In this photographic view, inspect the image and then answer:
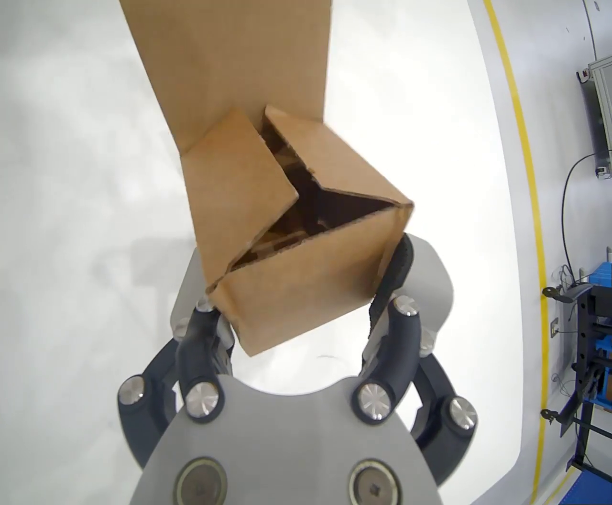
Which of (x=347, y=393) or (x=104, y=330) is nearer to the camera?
(x=347, y=393)

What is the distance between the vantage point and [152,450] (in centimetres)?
5.8

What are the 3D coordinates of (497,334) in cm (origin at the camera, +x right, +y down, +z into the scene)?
(27.2, 12.0, 28.7)

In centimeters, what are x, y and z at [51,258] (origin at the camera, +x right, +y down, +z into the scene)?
(-17.3, 0.9, 15.5)

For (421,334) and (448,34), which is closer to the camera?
(421,334)

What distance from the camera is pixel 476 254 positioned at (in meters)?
0.269

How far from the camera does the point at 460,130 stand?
0.831ft

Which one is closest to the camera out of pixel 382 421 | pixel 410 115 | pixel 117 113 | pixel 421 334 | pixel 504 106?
pixel 382 421

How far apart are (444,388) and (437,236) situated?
0.222 m

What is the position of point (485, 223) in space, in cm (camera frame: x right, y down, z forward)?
(23.7, -2.7, 27.0)

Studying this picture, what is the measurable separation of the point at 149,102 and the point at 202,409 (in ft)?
0.678

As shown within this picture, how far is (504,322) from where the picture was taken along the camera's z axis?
29.0cm

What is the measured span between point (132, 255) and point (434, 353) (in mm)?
319

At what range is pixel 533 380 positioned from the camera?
4.615 ft

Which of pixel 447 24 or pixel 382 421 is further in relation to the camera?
pixel 447 24

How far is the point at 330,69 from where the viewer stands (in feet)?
0.676

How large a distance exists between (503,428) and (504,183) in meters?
0.360

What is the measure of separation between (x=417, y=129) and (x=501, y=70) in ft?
5.753

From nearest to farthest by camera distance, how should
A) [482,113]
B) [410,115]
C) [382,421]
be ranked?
1. [382,421]
2. [410,115]
3. [482,113]

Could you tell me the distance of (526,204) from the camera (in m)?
1.297

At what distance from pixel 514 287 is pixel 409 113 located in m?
0.273

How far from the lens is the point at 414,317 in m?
0.075

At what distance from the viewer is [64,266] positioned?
0.158 meters
